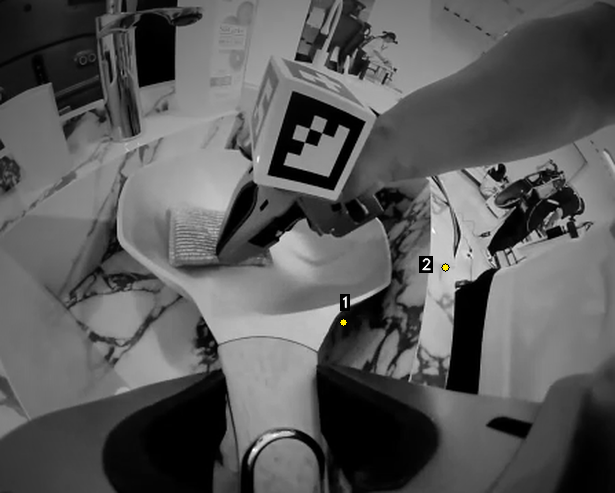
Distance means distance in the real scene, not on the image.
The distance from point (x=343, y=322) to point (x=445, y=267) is 0.125m.
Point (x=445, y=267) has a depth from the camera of 0.164m.
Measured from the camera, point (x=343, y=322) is 0.237m away.
